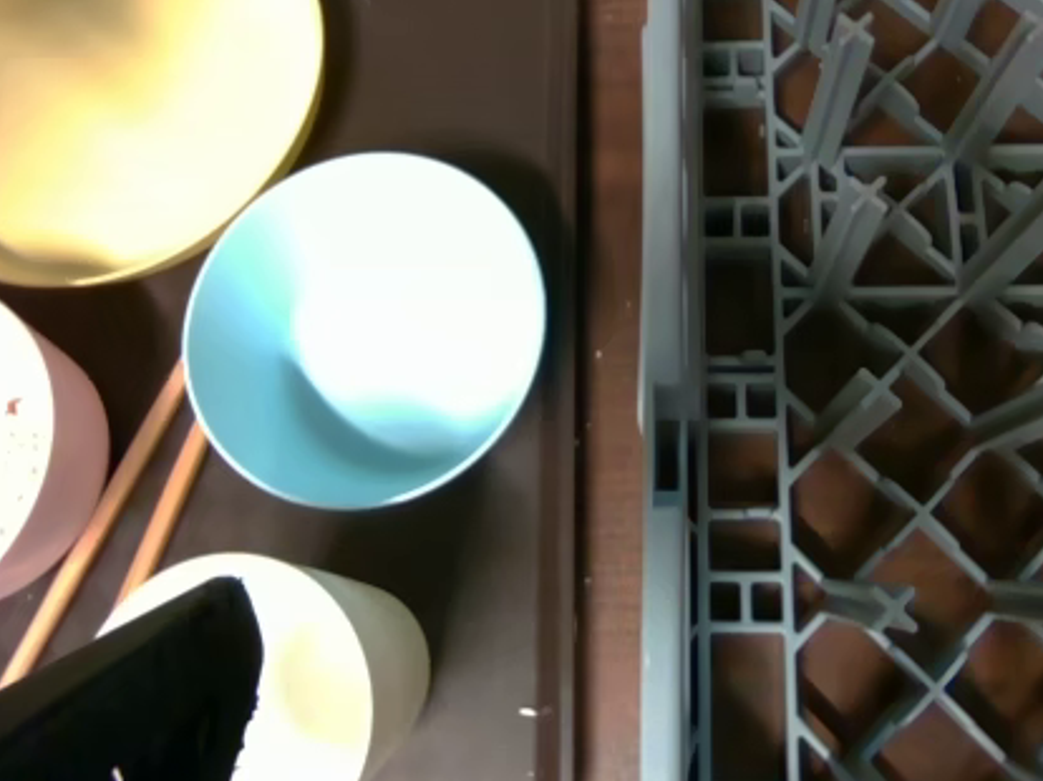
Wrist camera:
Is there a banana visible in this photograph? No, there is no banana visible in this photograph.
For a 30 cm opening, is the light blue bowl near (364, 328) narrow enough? yes
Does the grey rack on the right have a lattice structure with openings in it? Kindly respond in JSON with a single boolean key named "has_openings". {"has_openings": true}
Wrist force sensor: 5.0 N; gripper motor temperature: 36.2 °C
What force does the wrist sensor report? The wrist sensor reports a force of 5.0 N.
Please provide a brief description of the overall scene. Several round vessels, including blue, yellow, pink and off-white ones, sit on a dark brown tray alongside a pair of thin wooden sticks. To the right is a grey plastic rack with a lattice base and upright prongs, resting on a reddish-brown surface. A black object, probably part of the gripper, extends into the lower left corner.
